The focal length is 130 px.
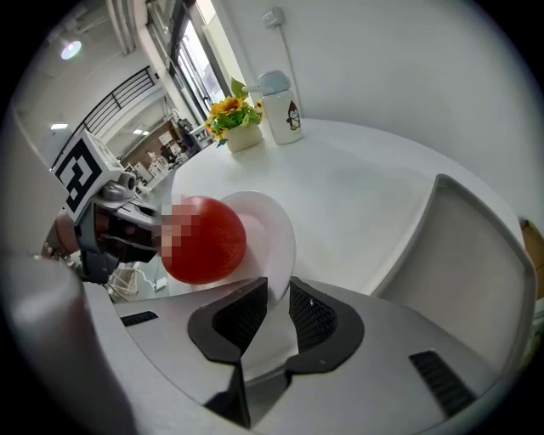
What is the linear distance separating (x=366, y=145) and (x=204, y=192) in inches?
15.63

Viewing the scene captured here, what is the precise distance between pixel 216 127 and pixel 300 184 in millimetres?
316

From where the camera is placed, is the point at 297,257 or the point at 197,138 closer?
the point at 297,257

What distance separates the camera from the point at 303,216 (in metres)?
0.17

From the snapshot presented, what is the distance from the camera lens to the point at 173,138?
9.249ft

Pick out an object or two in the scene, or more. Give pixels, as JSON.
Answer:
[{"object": "apple", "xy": [220, 241]}, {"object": "plate", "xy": [274, 227]}]

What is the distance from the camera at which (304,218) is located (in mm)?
165

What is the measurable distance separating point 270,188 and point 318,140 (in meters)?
0.20

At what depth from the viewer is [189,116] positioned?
256.3 centimetres

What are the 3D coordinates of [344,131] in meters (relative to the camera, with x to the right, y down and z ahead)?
(0.186, -0.234, 0.295)

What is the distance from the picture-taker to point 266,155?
31.1 centimetres

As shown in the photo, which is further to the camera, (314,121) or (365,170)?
(314,121)

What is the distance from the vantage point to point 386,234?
119mm

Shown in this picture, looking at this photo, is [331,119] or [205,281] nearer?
[205,281]

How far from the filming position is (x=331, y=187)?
0.18m

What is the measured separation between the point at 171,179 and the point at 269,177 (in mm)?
4428

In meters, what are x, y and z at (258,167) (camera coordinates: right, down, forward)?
(-0.043, -0.110, 0.284)

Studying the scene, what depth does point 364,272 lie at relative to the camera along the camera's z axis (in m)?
0.11
